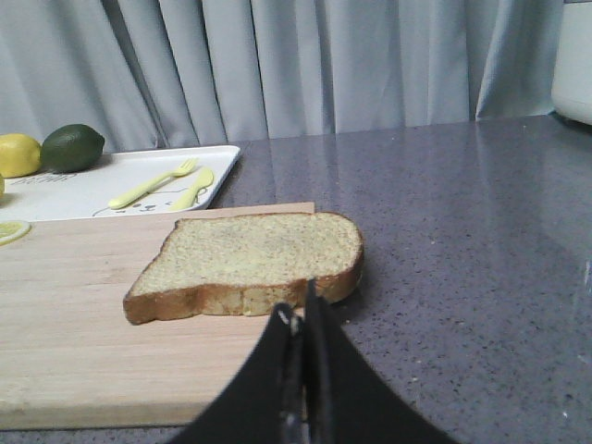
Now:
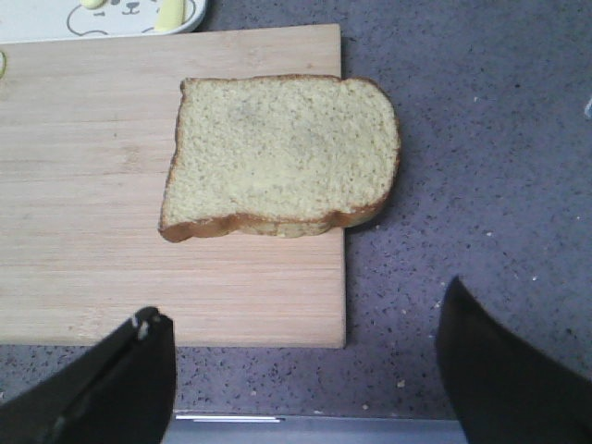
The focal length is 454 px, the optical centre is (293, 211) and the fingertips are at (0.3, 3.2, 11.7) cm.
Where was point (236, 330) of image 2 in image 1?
[182, 389]
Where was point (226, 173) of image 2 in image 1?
[201, 263]
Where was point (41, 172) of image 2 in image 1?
[24, 286]
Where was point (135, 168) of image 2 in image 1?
[116, 280]
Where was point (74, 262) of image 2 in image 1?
[24, 343]
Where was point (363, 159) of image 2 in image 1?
[328, 250]
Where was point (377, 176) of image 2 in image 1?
[342, 259]
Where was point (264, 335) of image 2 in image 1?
[212, 392]
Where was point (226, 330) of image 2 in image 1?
[170, 389]
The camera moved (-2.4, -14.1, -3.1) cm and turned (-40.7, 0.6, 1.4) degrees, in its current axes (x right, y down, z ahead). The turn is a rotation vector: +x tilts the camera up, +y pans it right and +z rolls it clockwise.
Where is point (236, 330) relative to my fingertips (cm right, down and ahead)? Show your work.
Same point in image 1: (182, 389)
Lens distortion: small
Corrected for the turn = (182, 389) rotated by (40.7, -0.6, -1.4) degrees = (179, 55)
Shift in y = 55 - 330 = -275 px
Pixels from centre = 55 - 211 = -156 px
Depth = (focal length · move down - pixels from centre · move ahead) / shift = (454 · (-14.1) - (-156) · (-3.1)) / (-275) = (-6401.4 - 483.6) / (-275) = -6885 / (-275) = 25.0 cm
Right of the camera = (x - centre x) · depth / focal length = (236 - 293) · 25.0 / 454 = -3.1 cm
Down from the camera = (y - centre y) · depth / focal length = (330 - 211) · 25.0 / 454 = 6.6 cm
From the fingertips = (right, down, depth) - fingertips = (-3.1, 6.6, 25.0) - (0.3, 3.2, 11.7) = (-3.4, 3.4, 13.3) cm
Between the fingers? no
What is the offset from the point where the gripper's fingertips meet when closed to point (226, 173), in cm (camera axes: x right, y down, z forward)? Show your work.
Same point in image 1: (201, 263)
Lens distortion: small
Corrected for the turn = (201, 263) rotated by (40.7, -0.6, -1.4) degrees = (174, -94)
Shift in y = -94 - 173 = -267 px
Pixels from centre = -94 - 211 = -305 px
Depth = (focal length · move down - pixels from centre · move ahead) / shift = (454 · (-14.1) - (-305) · (-3.1)) / (-267) = (-6401.4 - 945.5) / (-267) = -7346.9 / (-267) = 27.5 cm
Right of the camera = (x - centre x) · depth / focal length = (226 - 293) · 27.5 / 454 = -4.1 cm
Down from the camera = (y - centre y) · depth / focal length = (173 - 211) · 27.5 / 454 = -2.3 cm
From the fingertips = (right, down, depth) - fingertips = (-4.1, -2.3, 27.5) - (0.3, 3.2, 11.7) = (-4.4, -5.5, 15.8) cm
Between the fingers? no
